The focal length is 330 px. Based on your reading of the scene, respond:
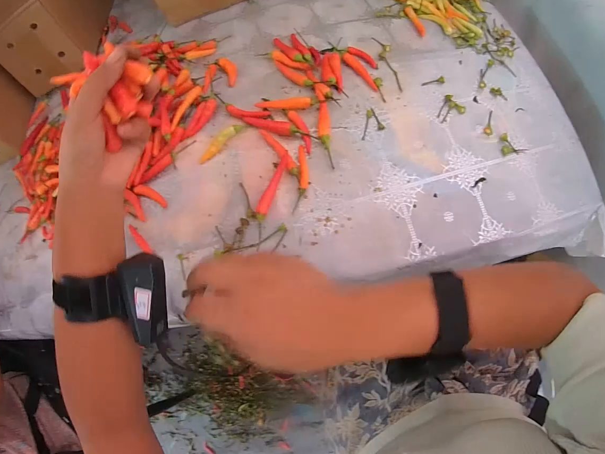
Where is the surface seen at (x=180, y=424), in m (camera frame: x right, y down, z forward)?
(-0.427, 0.695, 0.941)

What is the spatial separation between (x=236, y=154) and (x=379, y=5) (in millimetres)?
314

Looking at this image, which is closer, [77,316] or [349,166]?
[77,316]

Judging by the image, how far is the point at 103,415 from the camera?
0.185 m

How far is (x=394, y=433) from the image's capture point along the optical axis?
346 millimetres

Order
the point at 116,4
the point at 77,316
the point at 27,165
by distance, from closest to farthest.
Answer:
the point at 77,316 < the point at 27,165 < the point at 116,4

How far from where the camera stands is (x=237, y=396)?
3.115ft

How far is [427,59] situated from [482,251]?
0.246 m

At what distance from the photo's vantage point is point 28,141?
393mm

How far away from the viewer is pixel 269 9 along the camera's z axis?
414 millimetres

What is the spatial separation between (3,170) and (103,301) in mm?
440

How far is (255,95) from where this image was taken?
1.199ft

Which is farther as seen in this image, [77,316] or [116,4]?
[116,4]

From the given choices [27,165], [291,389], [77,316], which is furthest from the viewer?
[291,389]

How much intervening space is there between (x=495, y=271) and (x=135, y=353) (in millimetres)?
288

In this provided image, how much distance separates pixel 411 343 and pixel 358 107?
0.258m

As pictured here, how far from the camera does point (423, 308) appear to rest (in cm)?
20.4

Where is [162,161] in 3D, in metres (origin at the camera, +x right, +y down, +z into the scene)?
(-0.161, -0.076, 0.348)

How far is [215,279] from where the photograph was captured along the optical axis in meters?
0.213

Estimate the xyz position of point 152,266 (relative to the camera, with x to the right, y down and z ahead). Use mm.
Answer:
(-108, 28, 217)

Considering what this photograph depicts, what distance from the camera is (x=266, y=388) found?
0.949m

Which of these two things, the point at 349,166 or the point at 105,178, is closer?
the point at 105,178

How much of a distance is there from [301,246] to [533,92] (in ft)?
1.216
